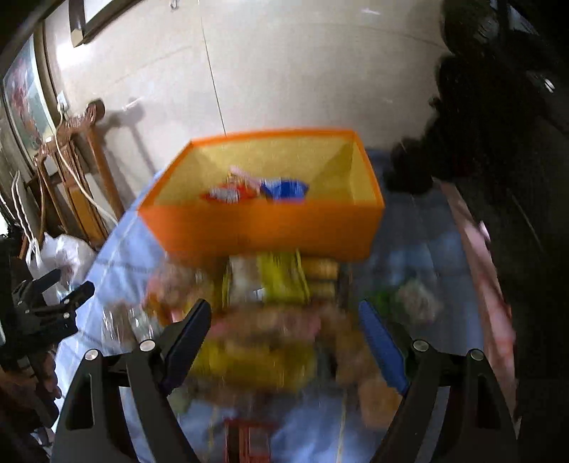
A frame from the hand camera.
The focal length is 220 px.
Tell me: the spot at (328,313) or the spot at (387,259), which is nearer the camera? Reply in plain English.
The spot at (328,313) is closest.
How far is the spot at (163,239) from me, looking through this camera? Reply in plain English.
I'd say 31.1 cm.
So how far away from us is the spot at (187,124) in this picture? Reply in plain English.
Depth: 45.8 cm.
If I drew a straight line from the spot at (163,239) to the spot at (337,210), how long would it be? Reply in plain English.
About 26.5 cm apart.
I'm checking: the spot at (217,384) further than 12 cm from the camera? (yes/no)
yes
Work out how far the spot at (126,264) is from the camera's viewpoint. Reply in plain English.
It's 35.1 cm away.
